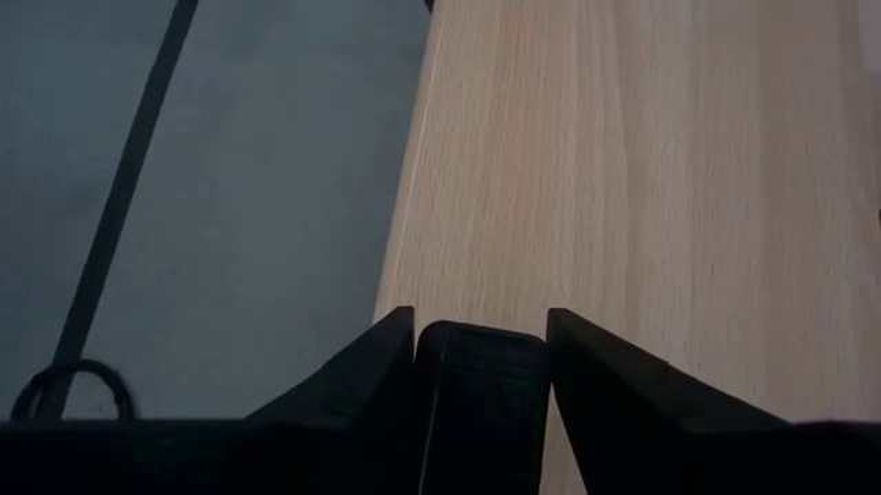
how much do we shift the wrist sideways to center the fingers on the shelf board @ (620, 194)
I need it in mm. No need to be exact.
About 61 millimeters to the right, I think.
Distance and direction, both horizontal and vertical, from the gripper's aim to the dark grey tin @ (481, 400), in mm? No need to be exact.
Adjust 2 millimeters to the left and 3 millimeters down.
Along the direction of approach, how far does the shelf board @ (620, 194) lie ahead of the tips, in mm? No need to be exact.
81 millimeters along the approach axis.
